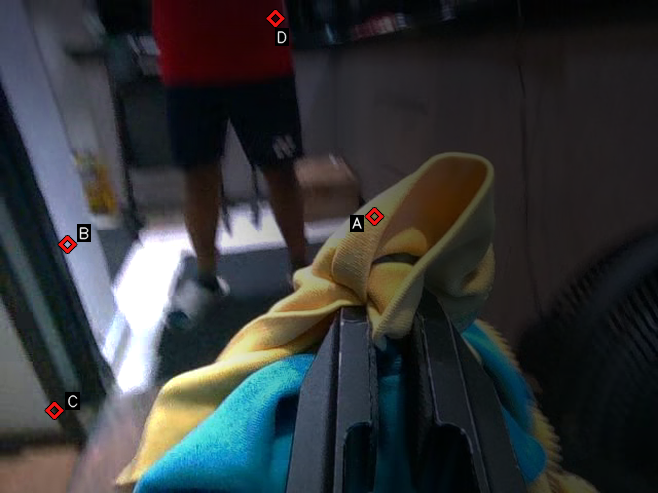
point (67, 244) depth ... 92.0 centimetres
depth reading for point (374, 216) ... 9.5 centimetres
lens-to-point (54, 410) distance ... 86.3 centimetres
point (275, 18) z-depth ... 104.4 centimetres
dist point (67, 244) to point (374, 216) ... 101.3 centimetres
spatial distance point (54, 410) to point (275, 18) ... 101.7 centimetres
